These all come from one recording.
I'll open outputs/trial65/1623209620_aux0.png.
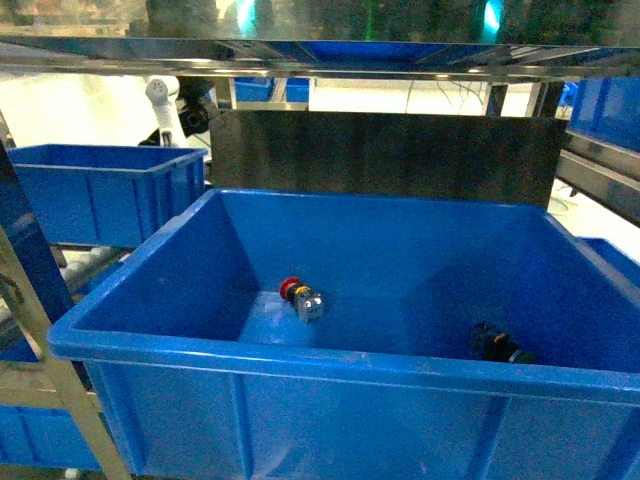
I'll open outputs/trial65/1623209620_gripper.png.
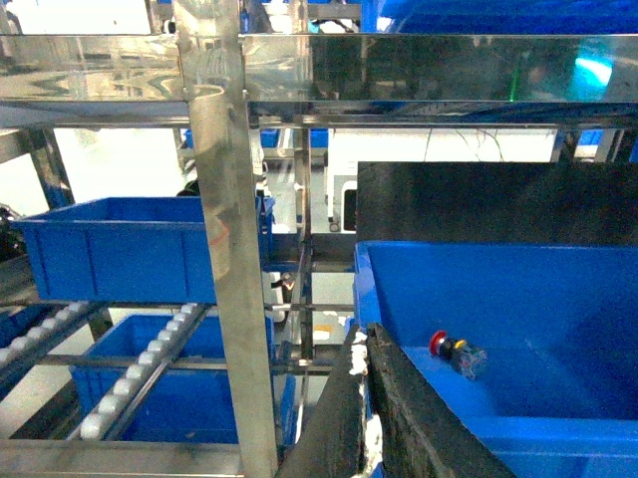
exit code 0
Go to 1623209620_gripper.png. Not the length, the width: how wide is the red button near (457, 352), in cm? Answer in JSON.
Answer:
{"answer_cm": 3.9}
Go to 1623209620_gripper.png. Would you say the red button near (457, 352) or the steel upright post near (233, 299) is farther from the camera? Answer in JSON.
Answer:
{"answer": "red button"}
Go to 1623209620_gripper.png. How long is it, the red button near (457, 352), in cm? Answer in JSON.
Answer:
{"answer_cm": 7.5}
